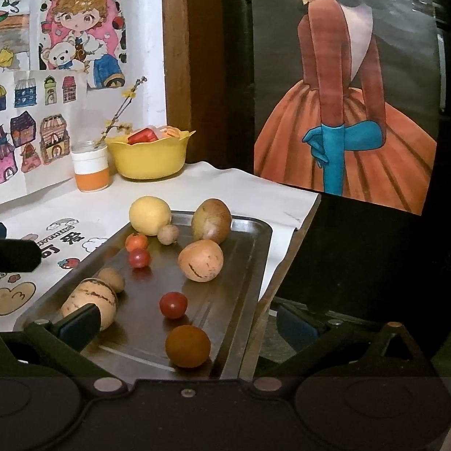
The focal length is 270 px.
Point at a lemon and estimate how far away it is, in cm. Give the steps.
Location: (149, 213)
Edge pixels: (134, 228), (164, 201)
Apparent span = √((164 - 134)² + (228 - 201)²) = 40 px
Physical span ≈ 5.6 cm
Depth = focal length × physical span / apparent span = 270 × 5.6 / 40 = 37.8 cm
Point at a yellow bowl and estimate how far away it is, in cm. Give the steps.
Location: (160, 159)
Edge pixels: (114, 159), (186, 153)
Apparent span = √((186 - 114)² + (159 - 153)²) = 72 px
Physical span ≈ 16.4 cm
Depth = focal length × physical span / apparent span = 270 × 16.4 / 72 = 61.5 cm
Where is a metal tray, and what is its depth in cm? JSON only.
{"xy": [129, 350], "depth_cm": 20.7}
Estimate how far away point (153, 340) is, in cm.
21.6
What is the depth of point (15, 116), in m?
0.407
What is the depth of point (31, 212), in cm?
48.8
